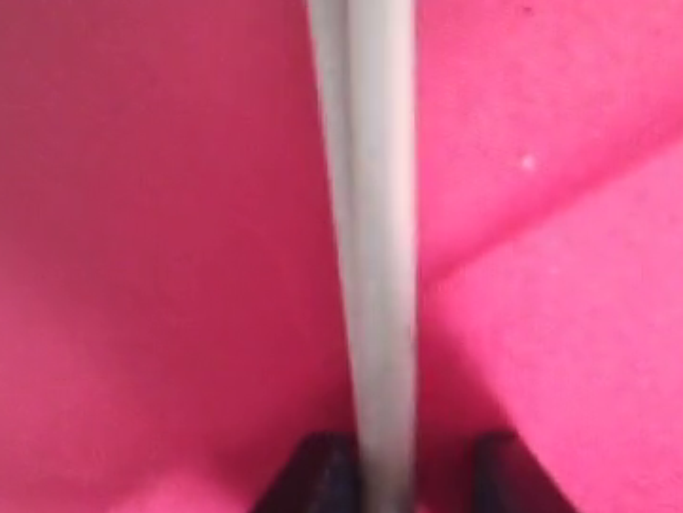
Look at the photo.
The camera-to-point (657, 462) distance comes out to 0.115m.
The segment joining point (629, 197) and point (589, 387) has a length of 0.024m.
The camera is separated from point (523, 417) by 0.117m.
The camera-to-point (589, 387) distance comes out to 0.114m.
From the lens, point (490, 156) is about 0.108m away.
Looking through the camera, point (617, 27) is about 0.102m away.
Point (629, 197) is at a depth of 0.107m.
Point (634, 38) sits 0.102m from the camera.
